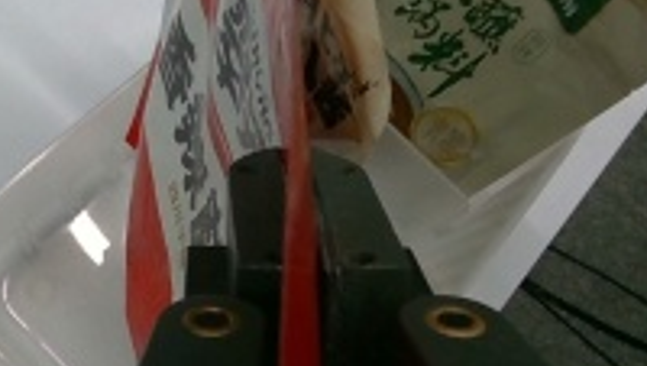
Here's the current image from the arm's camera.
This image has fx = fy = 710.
Range to point (593, 319) (cm)? No need to be exact.
Point (593, 319) sits about 111 cm away.
Need depth of point (551, 296) from the camera. Use cm. No need to be exact.
Roughly 110 cm from the viewpoint.
depth of point (341, 8)
Use cm. No need to be exact.
That's 20 cm.
Next: point (580, 221) or point (383, 163), which is closer to the camera?
Point (383, 163) is nearer.
If you measured straight from point (593, 319) to point (580, 221) with a ruler, what would you get (cm)? No need to be exact.
My estimate is 15 cm.
Guess how far point (609, 176) is from the lens. Use cm. No need to be exact.
Its depth is about 121 cm.
Depth of point (253, 218) from the viewer (cm)? No need to be exact.
9 cm.
